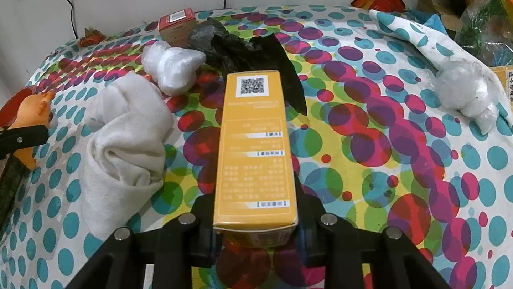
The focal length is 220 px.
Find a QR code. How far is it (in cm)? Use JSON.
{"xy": [249, 85], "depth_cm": 11.5}
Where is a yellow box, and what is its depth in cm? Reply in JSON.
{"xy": [255, 196], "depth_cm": 7.8}
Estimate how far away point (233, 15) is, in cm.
30.4
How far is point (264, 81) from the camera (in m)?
0.12
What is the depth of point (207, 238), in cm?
7.0
